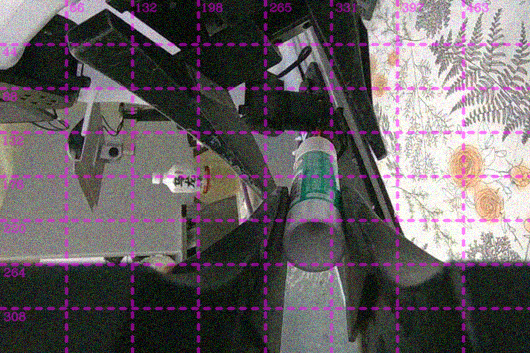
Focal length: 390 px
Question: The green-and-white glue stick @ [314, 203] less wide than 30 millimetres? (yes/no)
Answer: Yes.

